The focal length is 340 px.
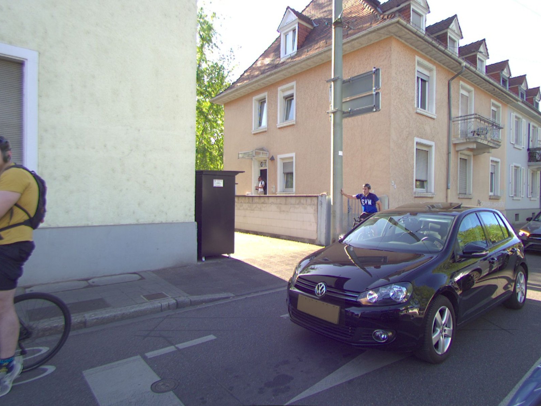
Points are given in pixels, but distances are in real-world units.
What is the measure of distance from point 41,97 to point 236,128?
1476cm

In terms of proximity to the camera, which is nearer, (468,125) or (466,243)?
(466,243)

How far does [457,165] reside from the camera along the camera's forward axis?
50.9ft

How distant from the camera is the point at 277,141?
1700 centimetres

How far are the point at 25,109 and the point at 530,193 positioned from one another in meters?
28.2

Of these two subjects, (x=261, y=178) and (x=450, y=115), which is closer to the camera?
(x=450, y=115)

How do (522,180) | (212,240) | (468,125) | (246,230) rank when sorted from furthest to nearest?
1. (522,180)
2. (468,125)
3. (246,230)
4. (212,240)

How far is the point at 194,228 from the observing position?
721 cm

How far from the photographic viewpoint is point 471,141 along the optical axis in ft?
49.3

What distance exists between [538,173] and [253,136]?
71.2 feet

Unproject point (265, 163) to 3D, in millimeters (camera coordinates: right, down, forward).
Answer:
(-268, -2083, 18369)

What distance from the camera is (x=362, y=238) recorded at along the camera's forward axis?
4.60 metres

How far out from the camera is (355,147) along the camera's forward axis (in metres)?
13.2

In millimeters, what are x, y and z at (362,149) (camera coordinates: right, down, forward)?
(3567, -1985, 12949)

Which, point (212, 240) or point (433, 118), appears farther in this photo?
point (433, 118)

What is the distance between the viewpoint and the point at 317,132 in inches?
579

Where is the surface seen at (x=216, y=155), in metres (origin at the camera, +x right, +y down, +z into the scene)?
(-4.79, -4.08, 29.81)

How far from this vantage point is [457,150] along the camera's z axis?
15.5 m

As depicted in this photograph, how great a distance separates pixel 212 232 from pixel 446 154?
11.9 metres

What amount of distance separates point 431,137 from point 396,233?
33.3ft

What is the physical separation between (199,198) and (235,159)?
12652 millimetres

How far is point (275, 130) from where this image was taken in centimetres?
1710

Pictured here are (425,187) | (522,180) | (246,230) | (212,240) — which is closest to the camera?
(212,240)
